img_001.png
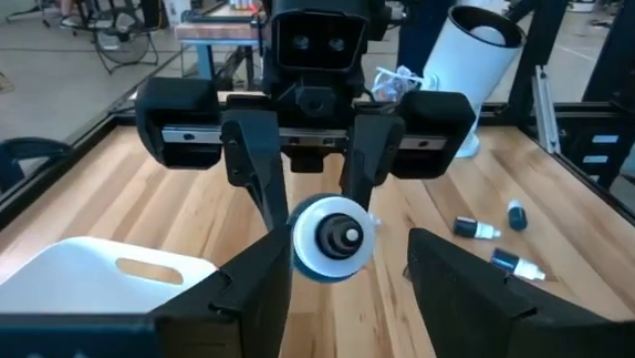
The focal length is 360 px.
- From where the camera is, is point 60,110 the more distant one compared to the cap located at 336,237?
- yes
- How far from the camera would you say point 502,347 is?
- About 62 mm from the camera.
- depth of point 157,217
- The camera is 426 mm from point 157,217.
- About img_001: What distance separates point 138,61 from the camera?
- About 4190 mm from the camera.
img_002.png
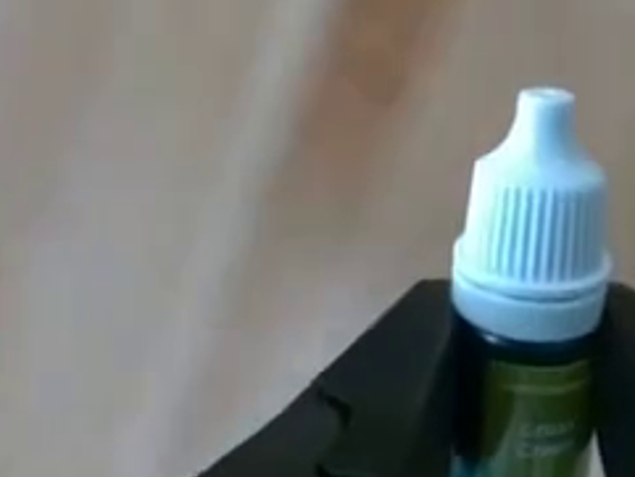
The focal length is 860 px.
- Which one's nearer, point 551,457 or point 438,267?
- Point 551,457 is closest.
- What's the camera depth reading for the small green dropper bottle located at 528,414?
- About 93 mm.
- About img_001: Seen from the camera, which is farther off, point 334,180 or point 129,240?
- That's point 334,180.
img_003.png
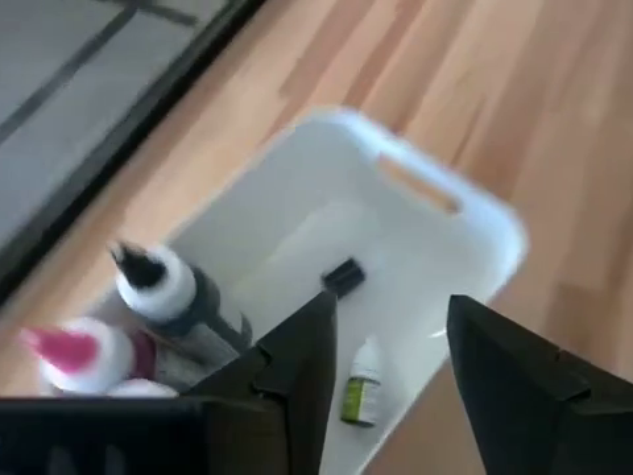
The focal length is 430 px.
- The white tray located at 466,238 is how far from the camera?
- It's 234 mm away.
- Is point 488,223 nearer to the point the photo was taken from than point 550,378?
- no
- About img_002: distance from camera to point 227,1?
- Roughly 121 mm.
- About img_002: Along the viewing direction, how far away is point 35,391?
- 144 mm, roughly.
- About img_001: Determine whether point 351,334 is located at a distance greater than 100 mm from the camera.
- yes
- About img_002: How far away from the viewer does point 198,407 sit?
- Approximately 139 mm.
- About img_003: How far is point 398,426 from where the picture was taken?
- I'd say 234 mm.
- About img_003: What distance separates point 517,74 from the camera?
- 339 mm.
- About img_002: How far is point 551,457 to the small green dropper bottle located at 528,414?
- Estimated: 6 mm.
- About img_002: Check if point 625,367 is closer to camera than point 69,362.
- yes
